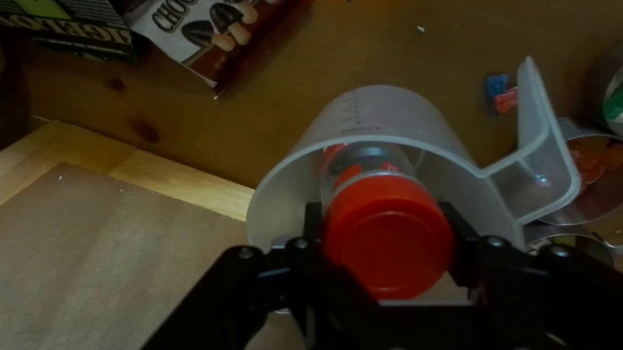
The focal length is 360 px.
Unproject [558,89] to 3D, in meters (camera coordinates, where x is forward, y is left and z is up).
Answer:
(0.244, -0.166, 0.060)

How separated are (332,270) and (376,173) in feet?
0.191

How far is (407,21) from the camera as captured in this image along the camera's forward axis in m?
0.235

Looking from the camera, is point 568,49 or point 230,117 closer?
point 568,49

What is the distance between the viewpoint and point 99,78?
0.945 ft

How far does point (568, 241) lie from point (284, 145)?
0.247 m

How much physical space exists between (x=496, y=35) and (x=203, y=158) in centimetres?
24.4

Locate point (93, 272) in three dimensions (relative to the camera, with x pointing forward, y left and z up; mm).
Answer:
(217, 134, -58)

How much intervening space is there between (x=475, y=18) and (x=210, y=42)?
173 mm

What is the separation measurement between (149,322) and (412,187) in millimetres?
168

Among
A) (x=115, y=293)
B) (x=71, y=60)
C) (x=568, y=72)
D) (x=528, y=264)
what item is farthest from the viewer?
(x=71, y=60)

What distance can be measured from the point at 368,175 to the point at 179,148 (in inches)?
8.56

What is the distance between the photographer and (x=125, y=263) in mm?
227

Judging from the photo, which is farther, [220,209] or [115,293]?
[220,209]

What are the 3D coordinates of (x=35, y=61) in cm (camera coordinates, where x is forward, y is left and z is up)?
(28.7, 22.4, 9.4)

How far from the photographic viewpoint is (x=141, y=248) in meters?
0.238

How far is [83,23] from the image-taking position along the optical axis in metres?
0.227

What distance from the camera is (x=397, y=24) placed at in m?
0.237

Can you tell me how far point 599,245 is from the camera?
0.270m

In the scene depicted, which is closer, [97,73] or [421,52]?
[421,52]

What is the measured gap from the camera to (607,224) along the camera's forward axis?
284mm

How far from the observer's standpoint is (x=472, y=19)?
9.02 inches

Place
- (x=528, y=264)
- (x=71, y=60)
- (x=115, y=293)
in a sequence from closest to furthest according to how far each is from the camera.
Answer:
(x=528, y=264), (x=115, y=293), (x=71, y=60)
